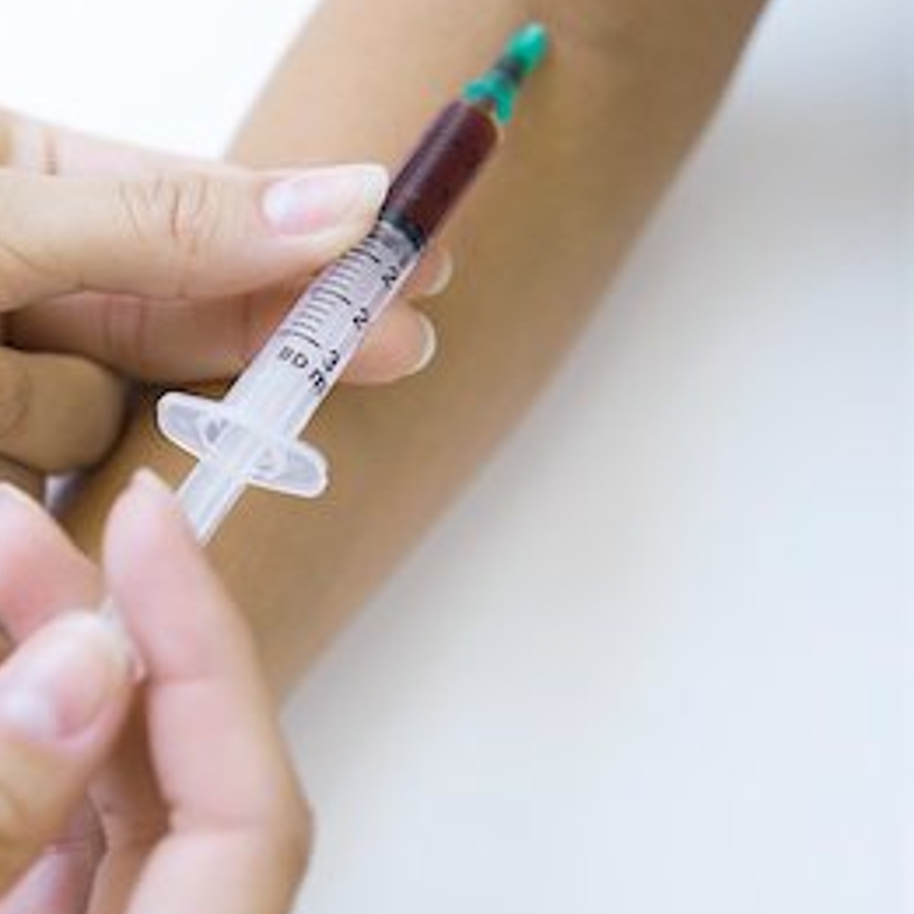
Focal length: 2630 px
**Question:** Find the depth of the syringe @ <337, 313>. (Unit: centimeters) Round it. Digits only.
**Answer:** 36

